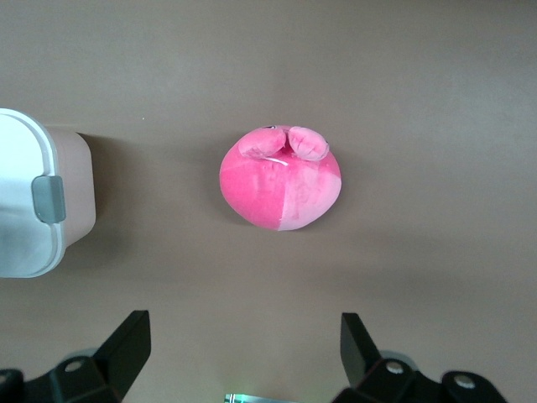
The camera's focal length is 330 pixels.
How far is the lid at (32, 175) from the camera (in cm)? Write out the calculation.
Physical size ≈ 22.1 cm
Opposite edges: (32, 120), (32, 276)
Size in pixels = 276 − 120 = 156 px
Distance = focal length × physical size / size in pixels = 330 × 22.1 / 156 = 46.8 cm
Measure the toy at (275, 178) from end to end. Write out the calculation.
Physical size ≈ 18.1 cm
Opposite edges: (220, 178), (340, 178)
Size in pixels = 340 − 220 = 120 px
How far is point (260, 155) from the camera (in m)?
0.415
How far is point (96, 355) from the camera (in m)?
0.118
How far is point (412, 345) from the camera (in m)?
0.635
